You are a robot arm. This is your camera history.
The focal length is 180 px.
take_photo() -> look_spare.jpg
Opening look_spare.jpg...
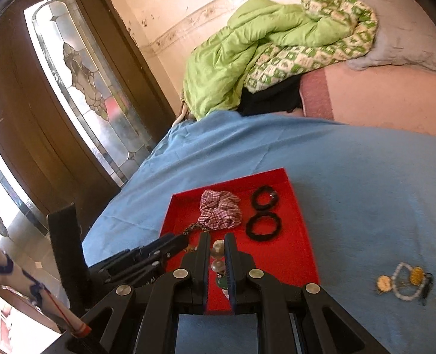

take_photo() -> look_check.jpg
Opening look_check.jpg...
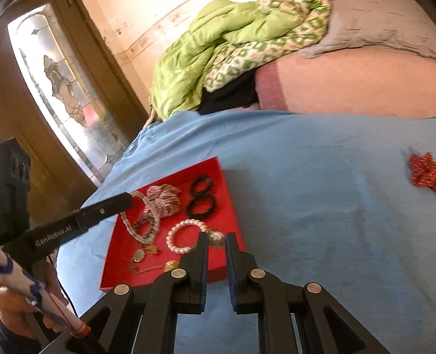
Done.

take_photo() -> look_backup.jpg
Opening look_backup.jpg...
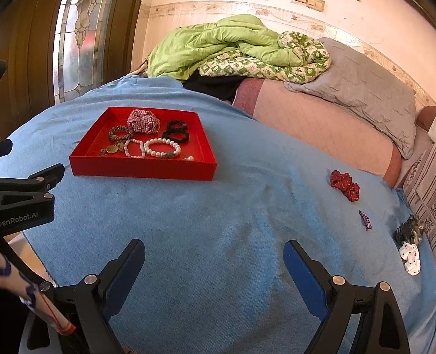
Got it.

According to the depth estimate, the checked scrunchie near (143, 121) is 37 cm from the camera.
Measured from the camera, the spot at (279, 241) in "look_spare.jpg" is 25 cm away.
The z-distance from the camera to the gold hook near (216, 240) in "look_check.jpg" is 13 cm.
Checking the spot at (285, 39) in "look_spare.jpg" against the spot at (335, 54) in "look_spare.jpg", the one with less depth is the spot at (335, 54) in "look_spare.jpg".
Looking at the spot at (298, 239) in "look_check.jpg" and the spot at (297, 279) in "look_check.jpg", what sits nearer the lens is the spot at (297, 279) in "look_check.jpg".
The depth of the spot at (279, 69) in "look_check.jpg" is 48 cm.
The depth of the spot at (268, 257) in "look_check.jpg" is 21 cm.
